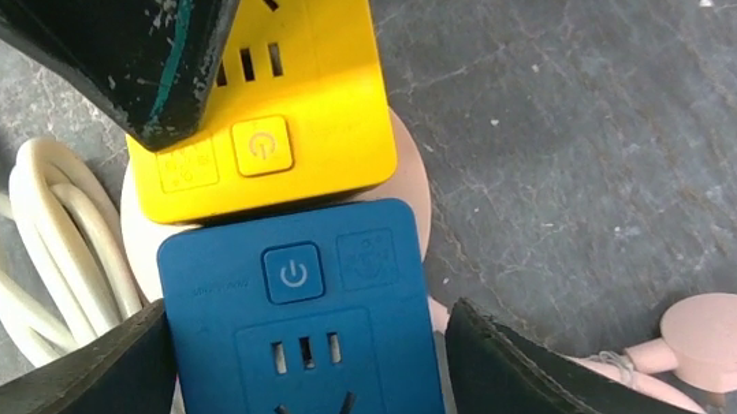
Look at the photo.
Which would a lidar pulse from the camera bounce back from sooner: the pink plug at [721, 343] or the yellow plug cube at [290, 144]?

The yellow plug cube.

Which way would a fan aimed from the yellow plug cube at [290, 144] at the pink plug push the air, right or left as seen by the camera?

Right.

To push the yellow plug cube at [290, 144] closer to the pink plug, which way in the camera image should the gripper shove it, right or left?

Right.

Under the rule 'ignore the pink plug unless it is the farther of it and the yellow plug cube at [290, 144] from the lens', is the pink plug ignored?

No.

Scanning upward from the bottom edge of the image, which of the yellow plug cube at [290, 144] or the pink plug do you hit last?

The yellow plug cube.

